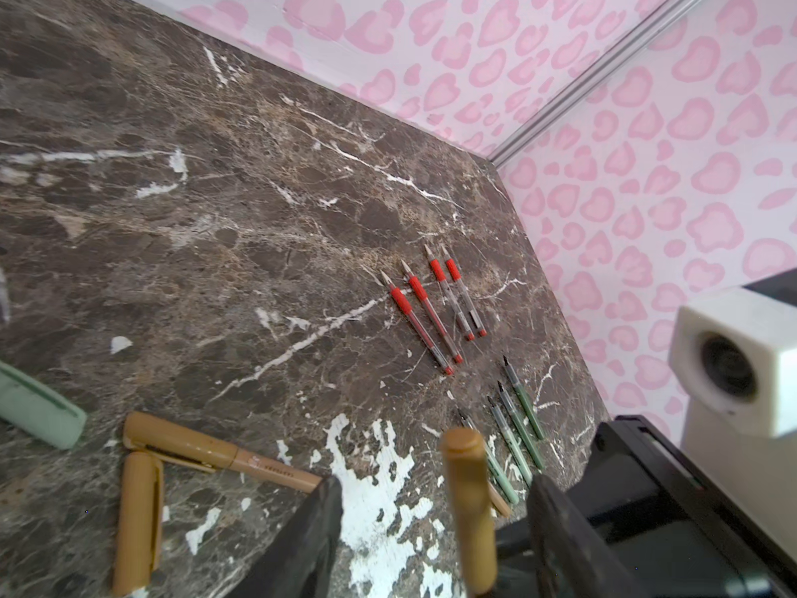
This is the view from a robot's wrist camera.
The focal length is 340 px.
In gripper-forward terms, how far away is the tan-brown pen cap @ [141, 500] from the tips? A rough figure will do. 5 cm
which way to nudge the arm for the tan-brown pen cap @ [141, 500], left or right Left
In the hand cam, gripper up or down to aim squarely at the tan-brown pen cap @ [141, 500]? Down
